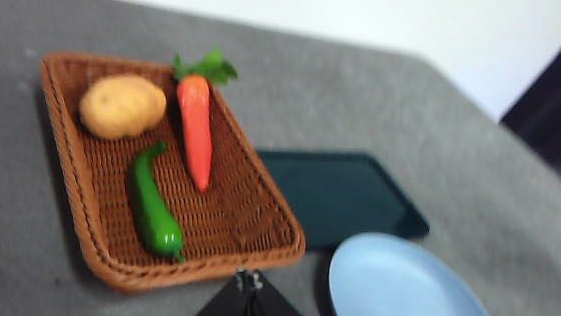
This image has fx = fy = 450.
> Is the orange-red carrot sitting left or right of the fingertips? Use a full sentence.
Relative to the gripper, the orange-red carrot is on the left.
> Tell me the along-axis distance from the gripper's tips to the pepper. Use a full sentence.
The remaining forward travel before the fingers are even with the pepper is 10.1 in.
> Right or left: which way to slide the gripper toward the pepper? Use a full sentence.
Horizontally, the pepper is offset from the gripper to the left.
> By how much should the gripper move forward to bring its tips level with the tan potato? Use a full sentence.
Ignoring sideways offset, the tan potato is ahead of the fingertips along the gripper's axis by 13.4 in.
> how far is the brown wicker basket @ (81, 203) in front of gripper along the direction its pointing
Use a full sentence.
Along where the gripper points, the separation between its tips and the brown wicker basket is 8.3 in.
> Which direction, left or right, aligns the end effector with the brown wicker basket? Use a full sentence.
Aligning the TCP with the brown wicker basket requires a shift to the left.
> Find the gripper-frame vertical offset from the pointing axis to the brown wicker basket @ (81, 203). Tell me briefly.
You'd move 2.3 in down.
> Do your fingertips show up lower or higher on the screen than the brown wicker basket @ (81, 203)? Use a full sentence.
In the picture, the fingertips appear lower than the brown wicker basket @ (81, 203).
